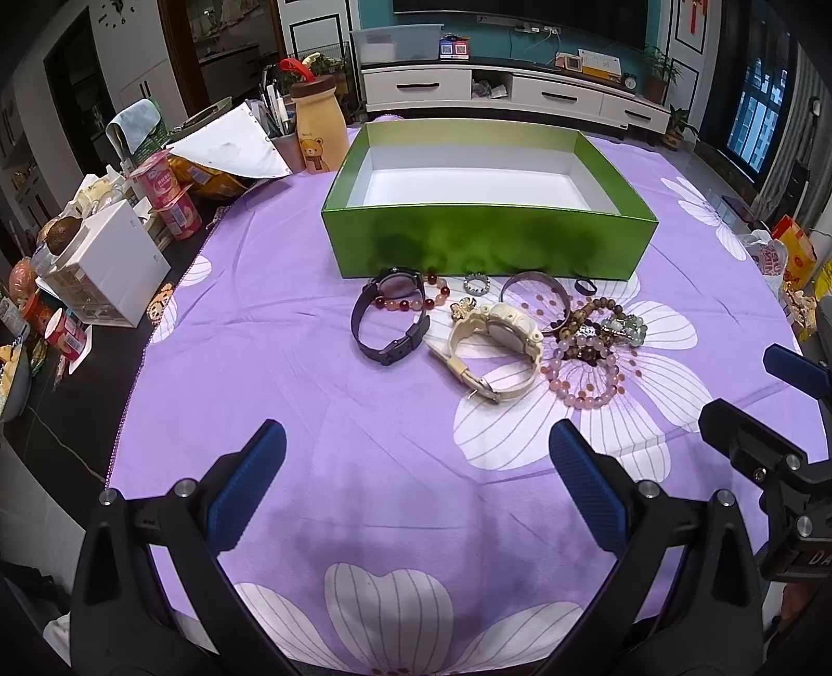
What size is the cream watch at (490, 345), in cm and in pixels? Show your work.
Real span ≈ 5.8 cm
Opposite edges: (466, 385), (515, 307)
Span in pixels = √((515 − 466)² + (385 − 307)²) = 92 px
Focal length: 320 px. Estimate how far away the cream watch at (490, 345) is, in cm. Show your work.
Distance from the camera = focal length × real span / span in pixels = 320 × 5.8 / 92 = 20.2 cm
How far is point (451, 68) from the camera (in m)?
1.30
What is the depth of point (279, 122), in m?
0.38
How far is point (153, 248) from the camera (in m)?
0.28
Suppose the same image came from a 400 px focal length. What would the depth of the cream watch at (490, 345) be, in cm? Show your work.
Distance from the camera = focal length × real span / span in pixels = 400 × 5.8 / 92 = 25.2 cm
